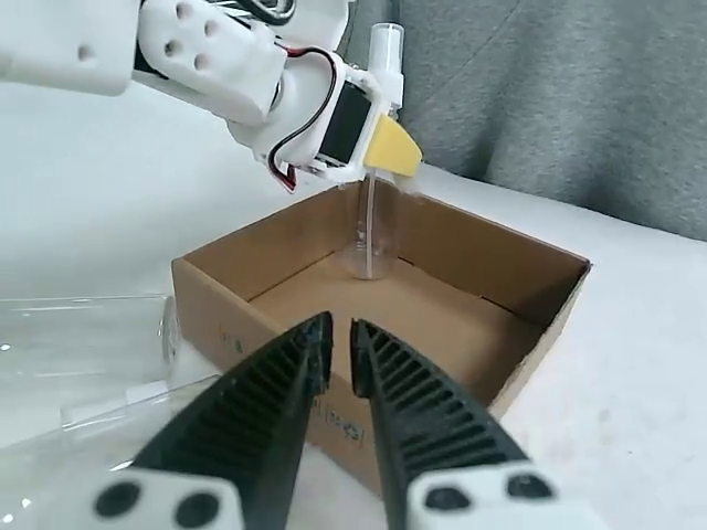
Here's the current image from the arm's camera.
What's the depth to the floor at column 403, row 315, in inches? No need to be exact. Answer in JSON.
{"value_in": 12}
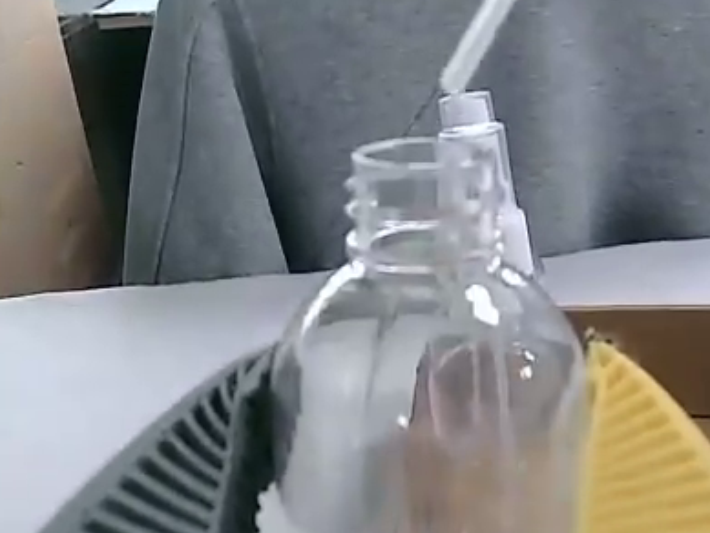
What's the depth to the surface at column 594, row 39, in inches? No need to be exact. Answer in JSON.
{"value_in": 19}
